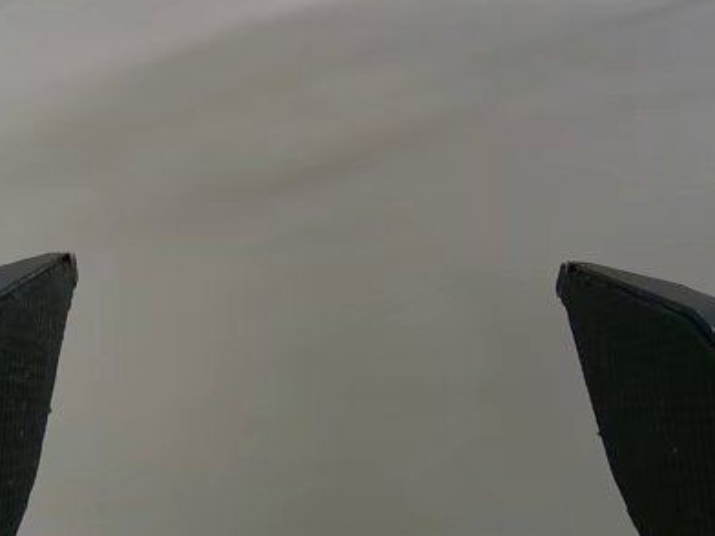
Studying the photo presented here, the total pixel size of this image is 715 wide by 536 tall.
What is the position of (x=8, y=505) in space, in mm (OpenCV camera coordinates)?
(-37, 25, 72)

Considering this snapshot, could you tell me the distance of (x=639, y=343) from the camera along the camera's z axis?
3.36 inches

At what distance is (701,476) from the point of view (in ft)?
0.247

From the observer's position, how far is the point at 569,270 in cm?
10.4

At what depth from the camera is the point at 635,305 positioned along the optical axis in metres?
0.086

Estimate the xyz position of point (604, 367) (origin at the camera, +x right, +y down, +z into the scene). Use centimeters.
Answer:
(3.0, 1.2, 9.4)

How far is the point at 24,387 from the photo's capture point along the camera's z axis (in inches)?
3.05

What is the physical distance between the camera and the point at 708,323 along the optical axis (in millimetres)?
76

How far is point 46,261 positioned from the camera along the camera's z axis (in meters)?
0.087

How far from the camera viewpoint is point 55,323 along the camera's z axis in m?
0.090

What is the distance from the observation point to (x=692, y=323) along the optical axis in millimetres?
77
